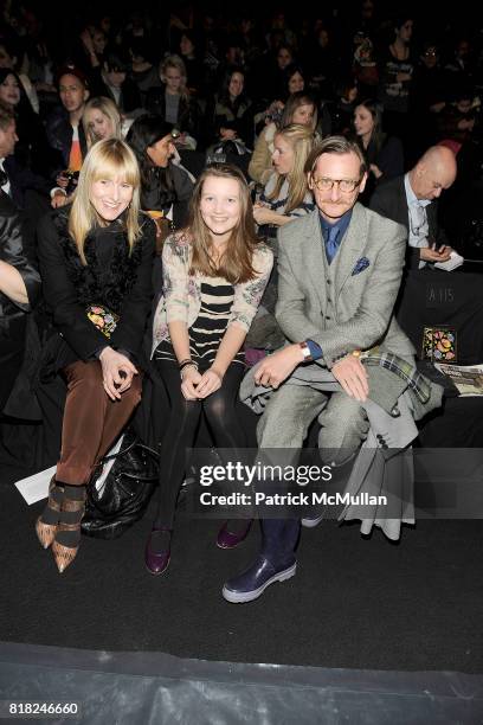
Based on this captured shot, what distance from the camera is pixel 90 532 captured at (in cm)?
237

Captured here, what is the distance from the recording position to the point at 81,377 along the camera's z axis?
2.26 m

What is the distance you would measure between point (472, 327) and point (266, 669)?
1.93 m

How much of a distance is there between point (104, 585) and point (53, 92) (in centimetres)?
526

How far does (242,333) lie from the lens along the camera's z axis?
242 cm

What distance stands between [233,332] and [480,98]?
539 centimetres

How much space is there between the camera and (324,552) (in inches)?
93.3

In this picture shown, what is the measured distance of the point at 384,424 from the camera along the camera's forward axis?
2.16m

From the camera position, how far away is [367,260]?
2.29 metres

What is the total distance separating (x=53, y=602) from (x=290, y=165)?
8.11 ft

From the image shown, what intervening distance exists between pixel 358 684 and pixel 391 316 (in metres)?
1.33

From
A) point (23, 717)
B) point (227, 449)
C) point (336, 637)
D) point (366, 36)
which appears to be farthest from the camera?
point (366, 36)

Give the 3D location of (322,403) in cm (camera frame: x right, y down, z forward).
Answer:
(32, 16, 237)

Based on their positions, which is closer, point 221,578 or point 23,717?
point 23,717

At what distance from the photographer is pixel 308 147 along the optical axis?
329cm

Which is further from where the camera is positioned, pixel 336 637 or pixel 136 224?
pixel 136 224

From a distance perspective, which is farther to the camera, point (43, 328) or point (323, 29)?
point (323, 29)

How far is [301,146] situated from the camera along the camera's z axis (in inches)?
129

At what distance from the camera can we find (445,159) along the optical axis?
3.05 meters

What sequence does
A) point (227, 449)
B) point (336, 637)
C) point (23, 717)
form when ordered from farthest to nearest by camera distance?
point (227, 449) → point (336, 637) → point (23, 717)

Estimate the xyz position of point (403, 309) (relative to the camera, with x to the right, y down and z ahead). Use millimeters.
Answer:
(795, -259, 2945)

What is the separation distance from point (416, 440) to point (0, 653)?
1678mm

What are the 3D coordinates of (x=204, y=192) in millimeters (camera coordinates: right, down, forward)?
(-148, -673, 2371)
